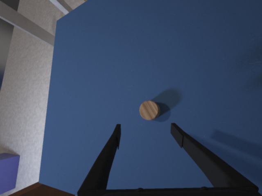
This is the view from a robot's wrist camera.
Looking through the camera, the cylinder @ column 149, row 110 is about 20.7 centimeters away.
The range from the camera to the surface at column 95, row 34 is 34.6 centimeters.
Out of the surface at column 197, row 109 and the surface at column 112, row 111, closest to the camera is the surface at column 197, row 109.
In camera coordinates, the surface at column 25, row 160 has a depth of 191.0 centimeters.
